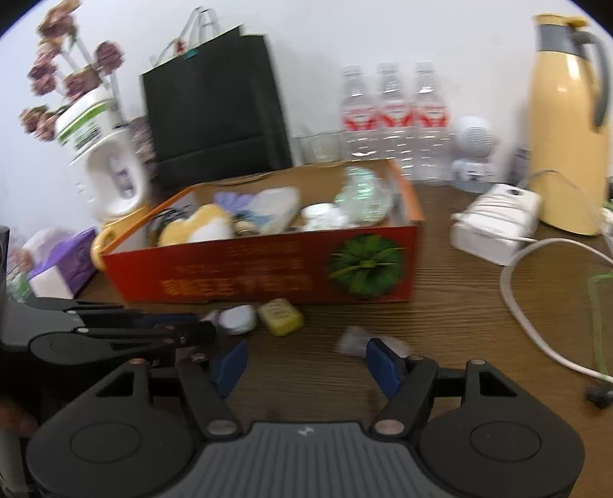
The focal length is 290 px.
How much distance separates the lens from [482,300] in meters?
0.207

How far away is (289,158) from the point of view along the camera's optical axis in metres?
0.507

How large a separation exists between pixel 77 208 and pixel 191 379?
110.2 cm

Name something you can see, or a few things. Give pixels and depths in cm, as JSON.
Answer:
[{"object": "silver candy packet", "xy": [354, 341], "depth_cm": 19.6}, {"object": "counter", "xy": [441, 326], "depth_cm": 19.6}]

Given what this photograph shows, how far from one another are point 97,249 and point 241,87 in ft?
1.091

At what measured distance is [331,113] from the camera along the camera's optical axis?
1.538ft

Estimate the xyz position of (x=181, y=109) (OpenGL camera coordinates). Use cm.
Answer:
(-22.9, 30.2, -41.6)

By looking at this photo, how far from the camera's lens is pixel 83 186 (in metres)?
0.321

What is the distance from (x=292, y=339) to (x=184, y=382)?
14.4 cm

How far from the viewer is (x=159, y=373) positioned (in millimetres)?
79

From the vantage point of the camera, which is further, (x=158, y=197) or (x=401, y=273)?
(x=158, y=197)

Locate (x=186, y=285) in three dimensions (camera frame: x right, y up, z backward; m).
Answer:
(-0.116, -0.009, -0.256)

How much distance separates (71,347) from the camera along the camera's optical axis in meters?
0.101

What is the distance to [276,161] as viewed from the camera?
0.447 meters

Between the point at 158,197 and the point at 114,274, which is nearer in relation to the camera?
the point at 114,274

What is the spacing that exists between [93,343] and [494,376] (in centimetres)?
17.3

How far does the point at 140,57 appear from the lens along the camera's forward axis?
0.440 m

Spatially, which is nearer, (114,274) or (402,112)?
(114,274)
